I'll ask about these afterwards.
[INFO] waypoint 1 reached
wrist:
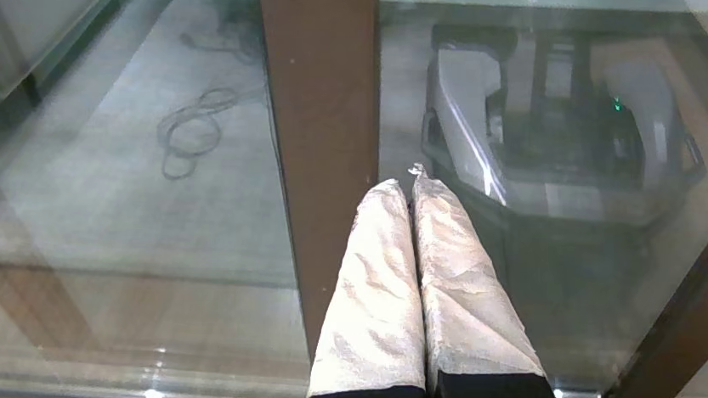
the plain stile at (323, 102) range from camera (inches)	16.4
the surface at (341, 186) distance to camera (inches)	18.7
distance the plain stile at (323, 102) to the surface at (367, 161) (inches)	2.6
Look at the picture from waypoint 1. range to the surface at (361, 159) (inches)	17.9
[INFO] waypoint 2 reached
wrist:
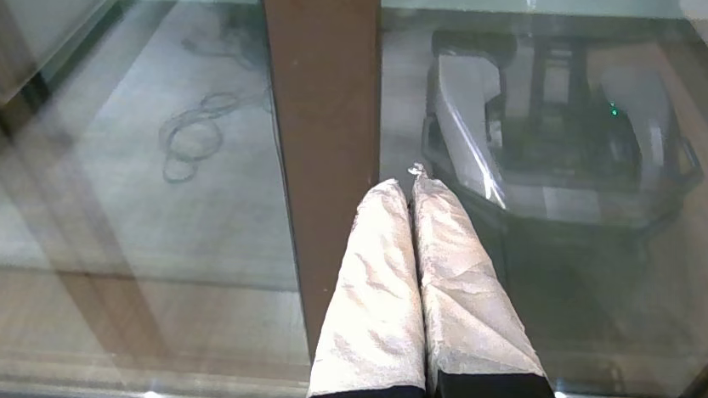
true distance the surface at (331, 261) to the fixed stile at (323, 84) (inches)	8.1
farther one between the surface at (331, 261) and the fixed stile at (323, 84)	surface at (331, 261)
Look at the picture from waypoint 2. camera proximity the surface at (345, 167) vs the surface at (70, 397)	surface at (345, 167)
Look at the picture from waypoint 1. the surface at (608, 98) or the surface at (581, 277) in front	surface at (608, 98)
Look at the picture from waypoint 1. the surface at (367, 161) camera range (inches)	18.0
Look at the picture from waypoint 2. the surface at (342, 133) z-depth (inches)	17.3
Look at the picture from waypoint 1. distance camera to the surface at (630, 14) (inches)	17.1
